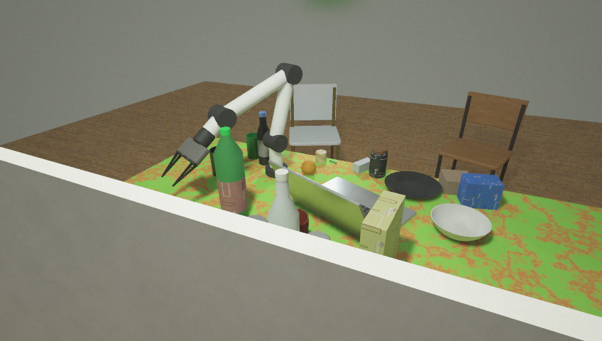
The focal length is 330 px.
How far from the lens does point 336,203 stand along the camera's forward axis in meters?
0.895

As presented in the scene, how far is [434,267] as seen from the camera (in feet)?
2.896

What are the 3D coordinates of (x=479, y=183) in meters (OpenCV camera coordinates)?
(0.591, 0.043, 1.088)

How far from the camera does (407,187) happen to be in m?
1.251

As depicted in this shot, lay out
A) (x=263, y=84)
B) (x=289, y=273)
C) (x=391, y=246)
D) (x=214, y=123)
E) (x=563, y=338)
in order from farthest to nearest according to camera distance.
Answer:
(x=263, y=84) > (x=214, y=123) > (x=391, y=246) > (x=289, y=273) > (x=563, y=338)

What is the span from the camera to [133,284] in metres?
0.346

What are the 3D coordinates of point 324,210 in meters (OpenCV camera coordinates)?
(0.074, 0.124, 1.017)

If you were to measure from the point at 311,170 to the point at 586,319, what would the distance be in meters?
1.159

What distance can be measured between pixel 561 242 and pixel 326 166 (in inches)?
32.76

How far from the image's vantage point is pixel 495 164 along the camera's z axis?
2.344m

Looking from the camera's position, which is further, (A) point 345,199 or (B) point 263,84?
(B) point 263,84

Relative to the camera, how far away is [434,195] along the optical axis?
116.1 centimetres

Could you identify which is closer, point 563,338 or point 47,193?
point 563,338

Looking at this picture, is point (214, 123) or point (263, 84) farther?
point (263, 84)

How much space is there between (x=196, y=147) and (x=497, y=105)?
2.386 m

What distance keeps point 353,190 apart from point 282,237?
1004 mm

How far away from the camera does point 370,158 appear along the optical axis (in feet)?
4.276

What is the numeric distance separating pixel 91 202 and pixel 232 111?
32.30 inches

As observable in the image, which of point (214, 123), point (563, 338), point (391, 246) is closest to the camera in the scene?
point (563, 338)

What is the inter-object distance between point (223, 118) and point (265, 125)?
0.308m

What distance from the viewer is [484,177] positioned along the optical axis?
1.121m

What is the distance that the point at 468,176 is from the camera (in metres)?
1.131

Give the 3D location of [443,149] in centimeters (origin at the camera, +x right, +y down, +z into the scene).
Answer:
(112.0, -16.5, 258.3)
